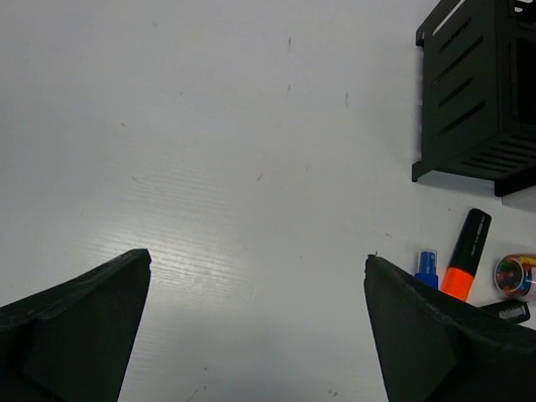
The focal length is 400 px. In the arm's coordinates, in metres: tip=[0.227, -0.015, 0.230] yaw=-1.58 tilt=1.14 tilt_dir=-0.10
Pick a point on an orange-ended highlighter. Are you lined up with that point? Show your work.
Orange-ended highlighter: at (464, 262)
Going straight down, the gripper lands at: (219, 294)
Gap right in the image ≈ 0.241 m
Gap up in the image ≈ 0.034 m
Image right, in the arm's axes = (cos(yaw), sin(yaw)) = (cos(-1.58), sin(-1.58)) = (-0.009, -1.000)
Image up, in the arm's axes = (-sin(yaw), cos(yaw)) = (1.000, -0.009)
Move = gap right * image right + gap up * image up = 0.241 * (-0.009, -1.000) + 0.034 * (1.000, -0.009) = (0.032, -0.241) m
New position = tip + move = (0.227, -0.015) + (0.032, -0.241) = (0.259, -0.256) m
Length of the move = sqrt(0.032^2 + (-0.241)^2) = 0.243 m
Lined up (within 0.02 m)? 0.243 >= 0.02, so no
